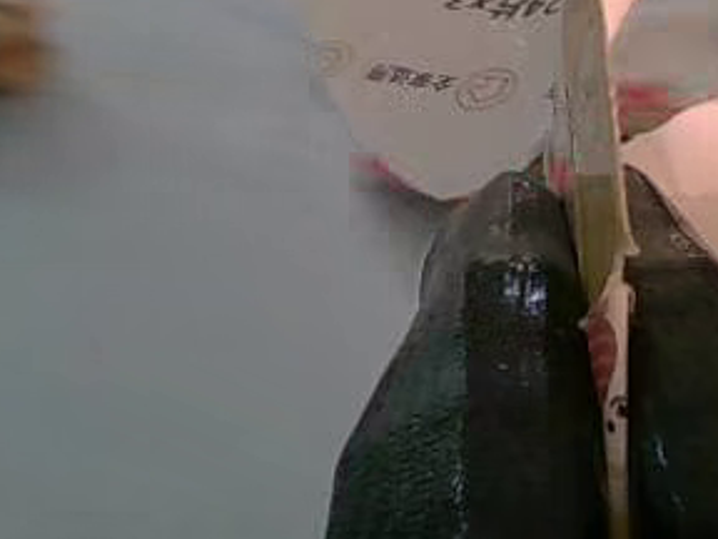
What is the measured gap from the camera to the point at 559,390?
0.06 m

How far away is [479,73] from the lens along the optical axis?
13.6cm

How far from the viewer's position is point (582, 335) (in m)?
0.07

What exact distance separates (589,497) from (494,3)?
0.304ft

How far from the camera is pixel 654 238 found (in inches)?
2.87

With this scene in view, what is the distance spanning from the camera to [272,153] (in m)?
0.40

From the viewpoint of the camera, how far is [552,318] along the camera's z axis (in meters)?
0.07

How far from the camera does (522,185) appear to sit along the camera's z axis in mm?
85

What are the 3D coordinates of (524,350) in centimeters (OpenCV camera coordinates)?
(1.1, 0.5, 6.5)

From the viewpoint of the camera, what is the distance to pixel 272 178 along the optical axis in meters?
0.38

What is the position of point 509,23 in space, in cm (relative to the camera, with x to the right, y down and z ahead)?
(2.1, -3.4, 13.5)

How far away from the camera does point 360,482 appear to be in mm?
64

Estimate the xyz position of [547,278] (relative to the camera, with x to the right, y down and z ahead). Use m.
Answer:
(0.013, 0.001, 0.071)

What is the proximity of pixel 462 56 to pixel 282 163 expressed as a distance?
0.837 ft
